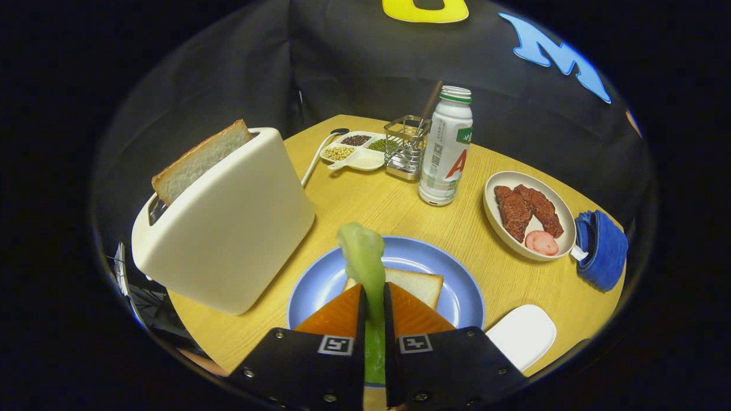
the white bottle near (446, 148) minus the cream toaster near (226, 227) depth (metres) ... 0.079
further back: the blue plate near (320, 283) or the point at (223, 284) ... blue plate near (320, 283)
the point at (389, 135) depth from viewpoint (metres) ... 0.320
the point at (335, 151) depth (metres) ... 0.416
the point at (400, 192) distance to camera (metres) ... 0.328
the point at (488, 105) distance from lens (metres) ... 0.365
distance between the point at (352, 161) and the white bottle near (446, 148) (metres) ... 0.227
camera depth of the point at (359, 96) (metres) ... 0.593
